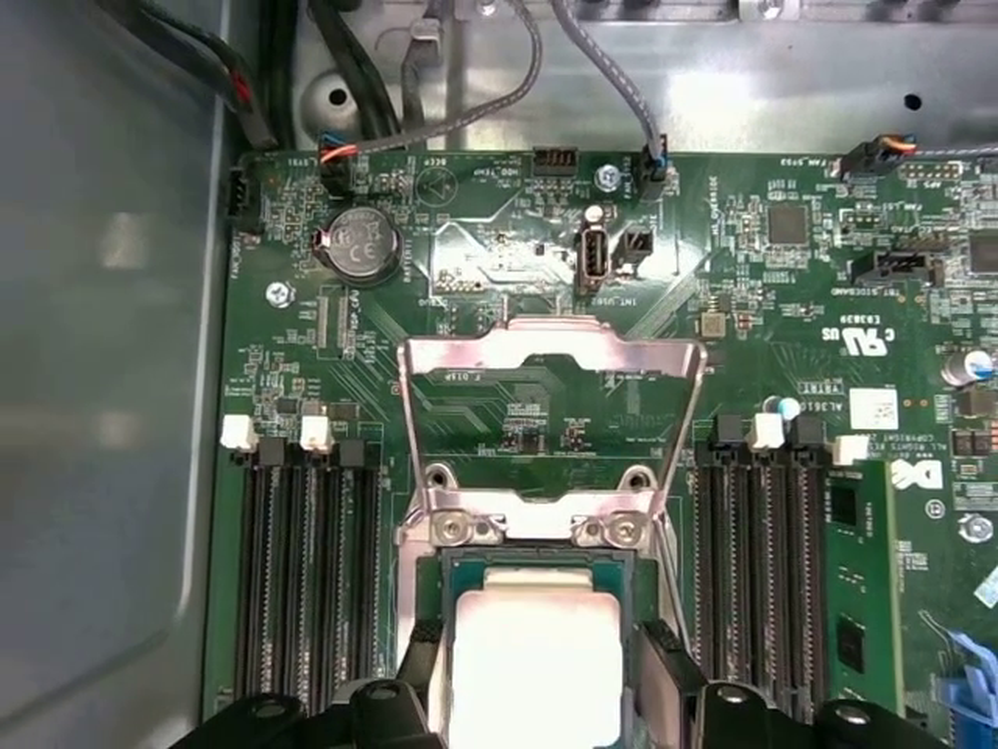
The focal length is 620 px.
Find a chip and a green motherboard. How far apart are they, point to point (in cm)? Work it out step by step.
Chip: at (788, 219), depth ≈ 17.8 cm
Green motherboard: at (833, 292), depth ≈ 17.6 cm
Difference across the image ≈ 2.5 cm
Depth difference = 17.8 − 17.6 = 0.2 cm
Distance = √(difference across the image² + depth difference²) = √(2.5² + 0.2²) = 2.5 cm
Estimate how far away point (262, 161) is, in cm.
18.3
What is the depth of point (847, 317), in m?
0.17
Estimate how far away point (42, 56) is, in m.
0.11
